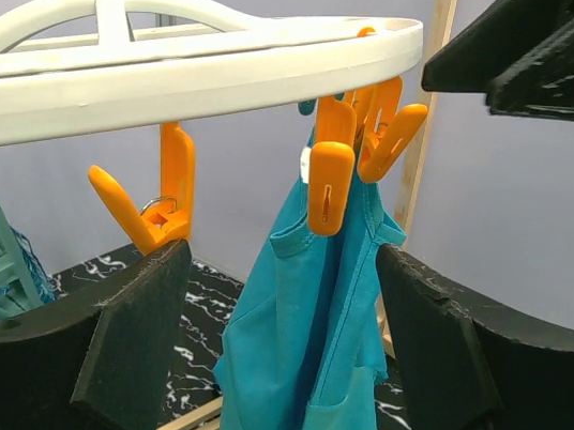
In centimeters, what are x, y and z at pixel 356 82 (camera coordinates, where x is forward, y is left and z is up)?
(14.2, -2.4, 4.6)

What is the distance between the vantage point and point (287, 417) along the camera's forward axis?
0.299m

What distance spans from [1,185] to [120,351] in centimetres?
74.1

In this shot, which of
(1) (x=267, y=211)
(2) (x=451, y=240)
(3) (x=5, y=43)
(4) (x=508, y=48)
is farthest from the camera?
(1) (x=267, y=211)

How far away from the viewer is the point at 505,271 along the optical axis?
59.4 centimetres

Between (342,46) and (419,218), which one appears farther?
(419,218)

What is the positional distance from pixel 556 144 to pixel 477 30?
0.385 m

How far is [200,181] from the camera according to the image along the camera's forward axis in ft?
2.939

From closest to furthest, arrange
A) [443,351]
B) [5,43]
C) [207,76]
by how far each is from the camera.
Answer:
1. [443,351]
2. [207,76]
3. [5,43]

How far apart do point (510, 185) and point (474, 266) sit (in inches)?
5.31

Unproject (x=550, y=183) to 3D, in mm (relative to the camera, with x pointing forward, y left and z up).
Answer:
(525, -337, 40)

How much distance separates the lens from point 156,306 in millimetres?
114

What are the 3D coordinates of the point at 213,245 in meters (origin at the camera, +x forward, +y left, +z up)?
(0.929, 0.162, -0.067)

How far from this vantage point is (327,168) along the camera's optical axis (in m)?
0.159

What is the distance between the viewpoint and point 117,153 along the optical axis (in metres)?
0.844

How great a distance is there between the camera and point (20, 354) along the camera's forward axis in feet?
0.203

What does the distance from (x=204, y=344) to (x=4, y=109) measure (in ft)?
1.940

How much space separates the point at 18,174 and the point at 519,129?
773mm

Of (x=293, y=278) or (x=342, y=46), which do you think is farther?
(x=293, y=278)

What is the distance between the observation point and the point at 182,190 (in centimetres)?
14.2

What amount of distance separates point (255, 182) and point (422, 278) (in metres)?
0.710

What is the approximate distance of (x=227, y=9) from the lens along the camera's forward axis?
0.289m
